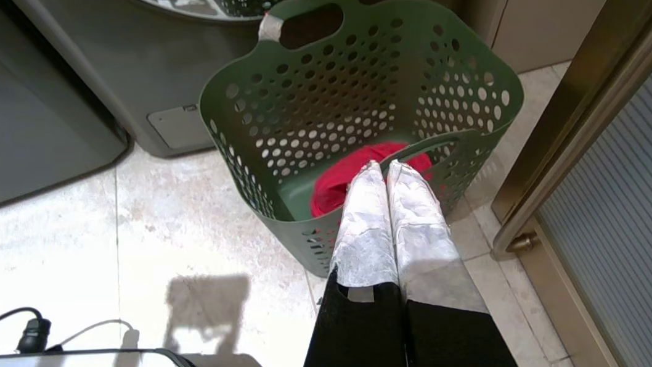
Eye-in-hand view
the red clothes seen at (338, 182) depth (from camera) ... 69cm
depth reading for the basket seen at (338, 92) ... 69cm
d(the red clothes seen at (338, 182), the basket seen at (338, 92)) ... 15cm
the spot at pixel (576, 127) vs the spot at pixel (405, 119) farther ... the spot at pixel (405, 119)
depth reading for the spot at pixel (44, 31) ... 60cm
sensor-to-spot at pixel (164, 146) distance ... 82cm
